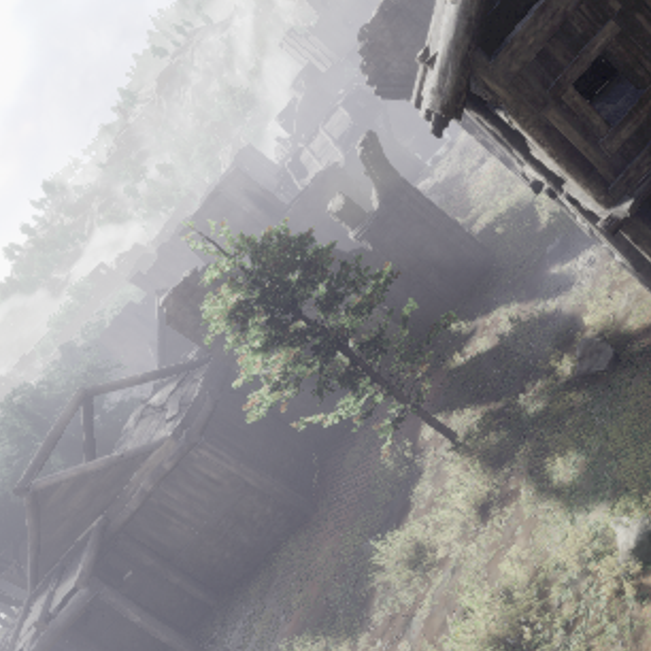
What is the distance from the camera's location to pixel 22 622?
1091 inches

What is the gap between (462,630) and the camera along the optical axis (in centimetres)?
1290

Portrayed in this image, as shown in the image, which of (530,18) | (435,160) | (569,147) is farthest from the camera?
(435,160)

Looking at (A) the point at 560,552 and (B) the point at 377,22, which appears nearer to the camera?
(A) the point at 560,552

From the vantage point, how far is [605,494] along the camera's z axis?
1274cm

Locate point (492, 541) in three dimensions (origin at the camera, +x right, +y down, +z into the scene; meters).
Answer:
(3.69, 4.52, 14.92)

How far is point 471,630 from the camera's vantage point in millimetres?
12782

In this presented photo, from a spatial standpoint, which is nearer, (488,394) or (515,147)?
(515,147)

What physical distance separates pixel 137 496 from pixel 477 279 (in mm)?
14209

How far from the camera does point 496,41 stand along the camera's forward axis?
10.8 metres

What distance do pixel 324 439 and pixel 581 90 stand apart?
17737mm

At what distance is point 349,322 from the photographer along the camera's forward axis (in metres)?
18.8

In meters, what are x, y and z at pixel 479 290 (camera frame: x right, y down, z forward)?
(5.91, -1.38, 25.07)

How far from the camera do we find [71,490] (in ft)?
85.1

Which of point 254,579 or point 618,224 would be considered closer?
point 618,224

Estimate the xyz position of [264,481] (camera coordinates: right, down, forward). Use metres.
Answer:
(-1.75, 5.07, 24.79)

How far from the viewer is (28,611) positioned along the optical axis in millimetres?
28087

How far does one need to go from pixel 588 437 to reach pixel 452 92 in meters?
8.67

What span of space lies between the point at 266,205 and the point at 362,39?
25382 mm

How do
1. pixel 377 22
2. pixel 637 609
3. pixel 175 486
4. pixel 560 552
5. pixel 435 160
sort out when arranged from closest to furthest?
pixel 637 609 → pixel 560 552 → pixel 377 22 → pixel 175 486 → pixel 435 160

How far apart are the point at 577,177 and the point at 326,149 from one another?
48413 millimetres

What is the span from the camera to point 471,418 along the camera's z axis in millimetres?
19456

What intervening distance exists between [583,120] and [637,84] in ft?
3.20
